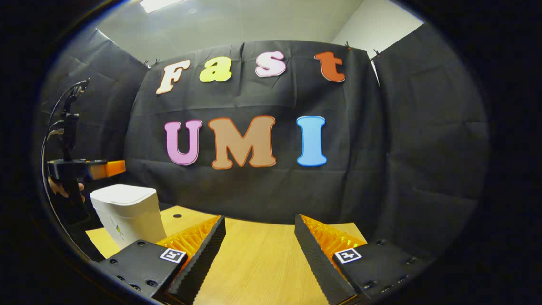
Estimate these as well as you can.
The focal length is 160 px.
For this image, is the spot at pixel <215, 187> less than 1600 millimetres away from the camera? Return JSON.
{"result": true}
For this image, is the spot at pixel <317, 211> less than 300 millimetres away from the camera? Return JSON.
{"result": false}
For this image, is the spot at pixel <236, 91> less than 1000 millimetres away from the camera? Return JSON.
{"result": true}
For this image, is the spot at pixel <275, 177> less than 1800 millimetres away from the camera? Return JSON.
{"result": true}
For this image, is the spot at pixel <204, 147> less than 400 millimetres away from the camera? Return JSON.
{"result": false}
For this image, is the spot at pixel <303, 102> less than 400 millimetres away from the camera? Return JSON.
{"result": false}
